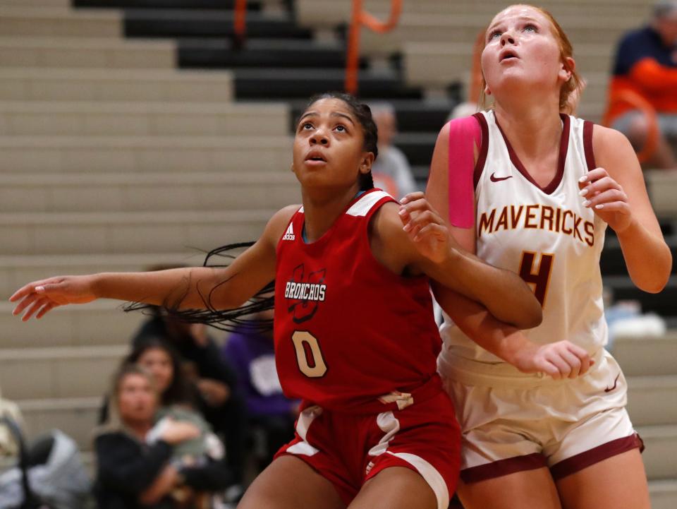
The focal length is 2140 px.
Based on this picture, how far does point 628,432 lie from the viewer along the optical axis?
505 cm

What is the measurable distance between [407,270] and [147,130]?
9.66 meters

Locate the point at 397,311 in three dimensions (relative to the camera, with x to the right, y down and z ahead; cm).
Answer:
(14, 13, 495)

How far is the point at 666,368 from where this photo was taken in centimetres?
1217

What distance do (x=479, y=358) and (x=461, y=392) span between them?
123mm

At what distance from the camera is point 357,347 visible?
4.91 metres

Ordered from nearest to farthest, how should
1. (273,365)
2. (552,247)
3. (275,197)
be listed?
(552,247) < (273,365) < (275,197)

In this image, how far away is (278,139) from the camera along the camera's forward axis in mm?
14583

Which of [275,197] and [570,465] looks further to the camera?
[275,197]

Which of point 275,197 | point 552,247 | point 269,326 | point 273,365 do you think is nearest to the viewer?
point 552,247

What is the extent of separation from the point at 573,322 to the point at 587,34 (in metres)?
12.5

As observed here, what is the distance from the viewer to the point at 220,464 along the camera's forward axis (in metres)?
9.83

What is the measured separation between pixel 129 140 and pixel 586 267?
9417 mm

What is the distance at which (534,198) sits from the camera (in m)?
4.92

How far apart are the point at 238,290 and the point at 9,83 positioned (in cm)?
923

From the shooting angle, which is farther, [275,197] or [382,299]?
[275,197]

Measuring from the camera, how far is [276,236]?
5.47 metres

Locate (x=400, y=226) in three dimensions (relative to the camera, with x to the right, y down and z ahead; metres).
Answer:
(0.14, -0.06, 4.82)

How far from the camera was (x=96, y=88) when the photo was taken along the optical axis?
1486cm

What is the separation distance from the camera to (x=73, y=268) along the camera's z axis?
12.1 meters

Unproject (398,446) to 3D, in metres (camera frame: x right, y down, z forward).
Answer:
(0.14, 0.44, 4.89)

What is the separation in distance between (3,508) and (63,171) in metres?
5.08

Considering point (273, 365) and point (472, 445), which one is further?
point (273, 365)
